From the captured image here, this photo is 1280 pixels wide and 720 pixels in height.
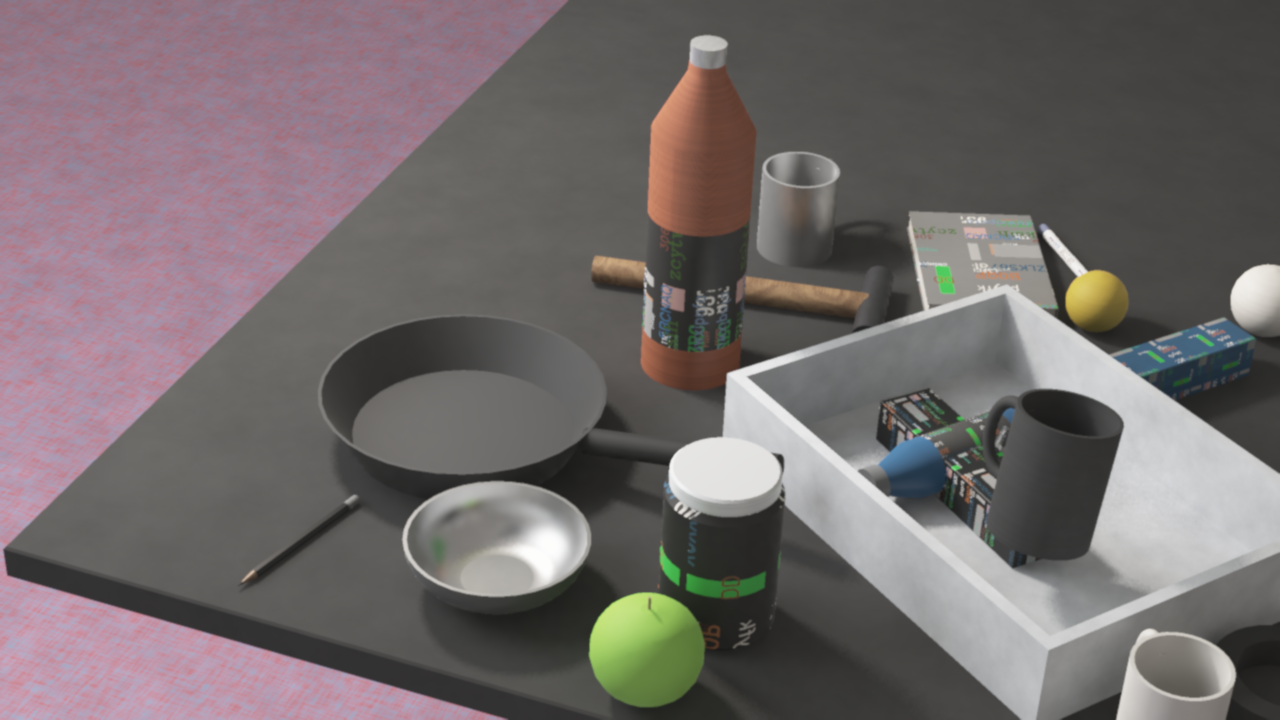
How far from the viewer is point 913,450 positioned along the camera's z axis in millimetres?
1746

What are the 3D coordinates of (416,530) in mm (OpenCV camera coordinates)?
(-172, 131, 1662)

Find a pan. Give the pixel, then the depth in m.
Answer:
(472, 405), 1.858 m

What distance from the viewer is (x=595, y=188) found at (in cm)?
220.4

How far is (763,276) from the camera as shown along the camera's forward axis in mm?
2068

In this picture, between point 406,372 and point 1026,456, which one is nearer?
point 1026,456

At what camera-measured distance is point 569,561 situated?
166.2 cm

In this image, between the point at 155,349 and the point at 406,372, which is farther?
the point at 155,349

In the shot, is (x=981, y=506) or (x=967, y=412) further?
(x=967, y=412)

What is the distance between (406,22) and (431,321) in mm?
2658

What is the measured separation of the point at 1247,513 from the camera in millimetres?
1720

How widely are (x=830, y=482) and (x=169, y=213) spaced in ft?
7.53

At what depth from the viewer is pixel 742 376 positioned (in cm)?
178.2

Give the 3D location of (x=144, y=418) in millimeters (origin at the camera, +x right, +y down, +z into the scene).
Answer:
(-419, 49, 1830)

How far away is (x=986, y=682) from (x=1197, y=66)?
45.68 inches

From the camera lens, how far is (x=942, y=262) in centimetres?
206.5

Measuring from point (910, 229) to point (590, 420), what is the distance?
49.9 cm

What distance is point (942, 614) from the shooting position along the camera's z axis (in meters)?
1.61
